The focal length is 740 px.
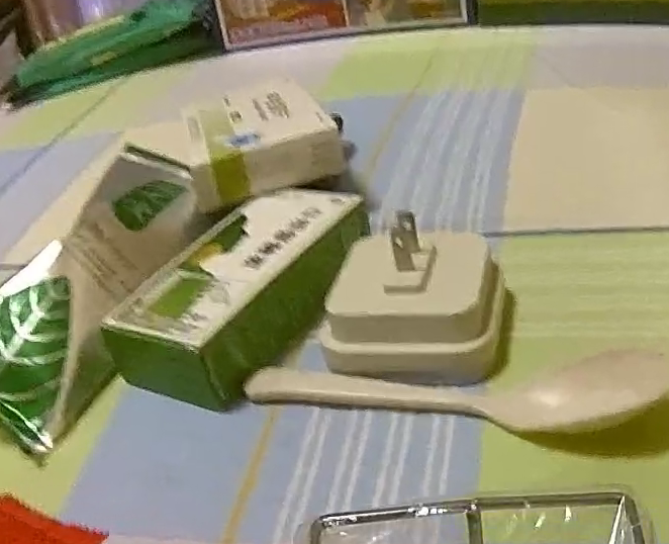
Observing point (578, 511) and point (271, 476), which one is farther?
point (271, 476)

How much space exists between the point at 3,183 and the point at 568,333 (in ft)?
1.440

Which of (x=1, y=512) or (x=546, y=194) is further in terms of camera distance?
(x=546, y=194)

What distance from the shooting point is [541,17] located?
0.581 metres

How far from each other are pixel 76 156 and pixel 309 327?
12.37 inches

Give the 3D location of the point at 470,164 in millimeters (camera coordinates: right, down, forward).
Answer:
(70, -58, 398)

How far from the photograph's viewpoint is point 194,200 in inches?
14.72

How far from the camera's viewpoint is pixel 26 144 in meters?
0.595

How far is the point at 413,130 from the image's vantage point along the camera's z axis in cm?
44.6

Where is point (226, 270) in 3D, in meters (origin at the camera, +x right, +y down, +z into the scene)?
(-0.043, -0.001, 0.302)

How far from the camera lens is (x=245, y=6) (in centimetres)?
63.2

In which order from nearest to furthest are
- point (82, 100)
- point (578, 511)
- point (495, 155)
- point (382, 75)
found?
point (578, 511) < point (495, 155) < point (382, 75) < point (82, 100)

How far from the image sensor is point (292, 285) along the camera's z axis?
30.1cm

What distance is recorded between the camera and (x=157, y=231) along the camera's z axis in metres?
0.346

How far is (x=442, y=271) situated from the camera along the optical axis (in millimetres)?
273

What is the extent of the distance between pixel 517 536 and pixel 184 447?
0.162 meters

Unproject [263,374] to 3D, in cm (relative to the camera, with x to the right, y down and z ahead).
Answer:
(-2.7, 3.8, 28.1)

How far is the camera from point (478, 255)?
277 millimetres

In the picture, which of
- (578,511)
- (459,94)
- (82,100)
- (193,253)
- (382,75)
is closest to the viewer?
(578,511)

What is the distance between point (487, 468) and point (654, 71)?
1.189 ft

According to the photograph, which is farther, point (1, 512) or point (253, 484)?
point (253, 484)

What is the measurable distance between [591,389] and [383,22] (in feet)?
1.523

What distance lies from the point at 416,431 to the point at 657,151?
0.231 metres
